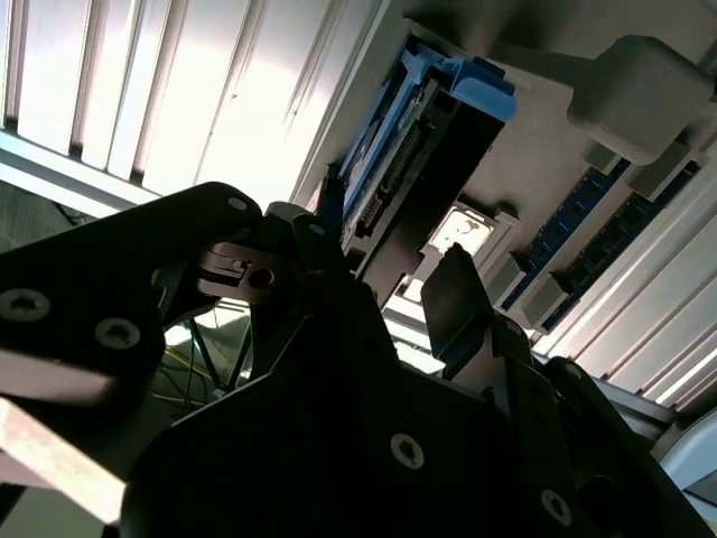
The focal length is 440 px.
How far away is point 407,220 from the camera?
13.6 cm

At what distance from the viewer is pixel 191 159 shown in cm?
28.7

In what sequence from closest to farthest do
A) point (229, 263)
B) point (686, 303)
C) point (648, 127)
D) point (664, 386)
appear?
point (229, 263) → point (648, 127) → point (686, 303) → point (664, 386)

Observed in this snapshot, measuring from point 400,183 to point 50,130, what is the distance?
0.856ft

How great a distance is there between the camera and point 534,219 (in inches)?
11.67

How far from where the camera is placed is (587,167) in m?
0.278

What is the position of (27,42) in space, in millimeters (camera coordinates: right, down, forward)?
(-190, -130, 253)

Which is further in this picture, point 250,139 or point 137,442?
point 250,139

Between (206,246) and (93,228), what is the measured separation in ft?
0.071

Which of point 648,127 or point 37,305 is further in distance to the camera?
point 648,127

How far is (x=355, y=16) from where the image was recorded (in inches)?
9.63

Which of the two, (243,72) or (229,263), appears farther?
(243,72)

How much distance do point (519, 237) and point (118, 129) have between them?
27.1 cm

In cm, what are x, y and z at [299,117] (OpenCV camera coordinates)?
(-3.5, -9.2, 27.3)

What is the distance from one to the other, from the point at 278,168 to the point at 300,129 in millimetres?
30

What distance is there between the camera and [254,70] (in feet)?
0.851

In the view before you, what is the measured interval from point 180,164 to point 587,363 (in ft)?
1.152

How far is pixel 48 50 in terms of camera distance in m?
0.255

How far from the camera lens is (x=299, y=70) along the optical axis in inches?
10.20

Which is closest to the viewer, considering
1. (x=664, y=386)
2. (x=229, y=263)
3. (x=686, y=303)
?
(x=229, y=263)

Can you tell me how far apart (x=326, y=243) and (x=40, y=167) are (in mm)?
276

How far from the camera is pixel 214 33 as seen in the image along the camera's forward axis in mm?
250

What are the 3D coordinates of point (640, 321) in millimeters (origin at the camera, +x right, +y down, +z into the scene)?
(223, 43, 346)
